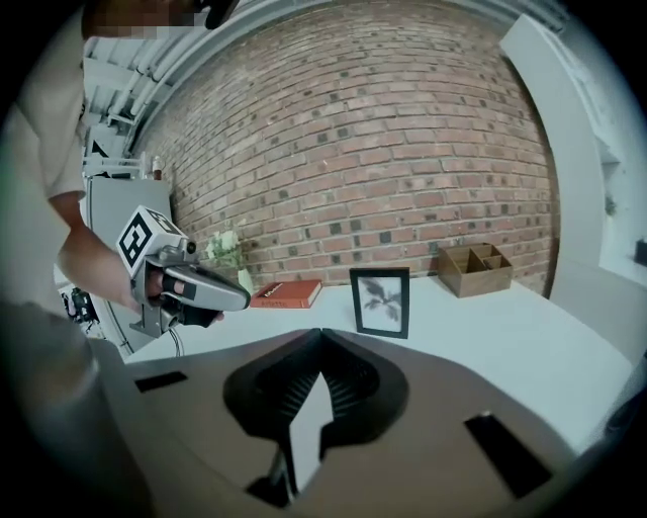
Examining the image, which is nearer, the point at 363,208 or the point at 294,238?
the point at 363,208

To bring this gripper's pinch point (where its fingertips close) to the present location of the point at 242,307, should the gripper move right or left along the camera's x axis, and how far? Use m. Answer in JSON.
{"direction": "left", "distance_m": 0.093}

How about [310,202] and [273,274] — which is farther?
[273,274]

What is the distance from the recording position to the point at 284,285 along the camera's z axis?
614 mm

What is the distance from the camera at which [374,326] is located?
0.306 metres

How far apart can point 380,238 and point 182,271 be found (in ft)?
1.811

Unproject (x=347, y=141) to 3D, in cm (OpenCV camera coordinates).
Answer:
(8.2, -42.3, 48.5)

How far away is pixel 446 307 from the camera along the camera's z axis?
1.077ft

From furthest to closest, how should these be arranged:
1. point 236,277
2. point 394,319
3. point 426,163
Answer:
point 236,277
point 426,163
point 394,319

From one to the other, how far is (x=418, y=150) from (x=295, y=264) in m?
0.652

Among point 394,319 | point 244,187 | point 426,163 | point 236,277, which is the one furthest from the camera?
point 236,277

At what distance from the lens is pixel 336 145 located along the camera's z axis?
497mm

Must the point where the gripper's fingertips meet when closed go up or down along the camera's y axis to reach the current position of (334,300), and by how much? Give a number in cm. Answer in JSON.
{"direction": "down", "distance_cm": 9.8}

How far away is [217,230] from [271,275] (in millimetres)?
390

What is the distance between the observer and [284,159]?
551 mm

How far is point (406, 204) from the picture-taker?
493 millimetres

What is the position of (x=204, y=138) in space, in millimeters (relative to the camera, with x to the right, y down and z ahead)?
(-687, -674, 609)

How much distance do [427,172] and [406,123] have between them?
199 mm

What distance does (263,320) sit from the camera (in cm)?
44.6

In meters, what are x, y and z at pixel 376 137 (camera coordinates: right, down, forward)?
(0.187, -0.430, 0.458)

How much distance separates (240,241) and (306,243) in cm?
34.7

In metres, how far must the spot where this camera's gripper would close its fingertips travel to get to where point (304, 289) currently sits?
0.454

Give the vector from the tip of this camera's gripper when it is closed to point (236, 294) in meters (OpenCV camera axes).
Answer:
(-0.097, -0.007, 0.057)

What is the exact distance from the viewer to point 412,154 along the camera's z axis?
0.444 m

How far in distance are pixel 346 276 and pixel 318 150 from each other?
1.651 ft

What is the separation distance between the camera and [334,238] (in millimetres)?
581

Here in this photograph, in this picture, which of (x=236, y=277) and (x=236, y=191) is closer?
(x=236, y=191)
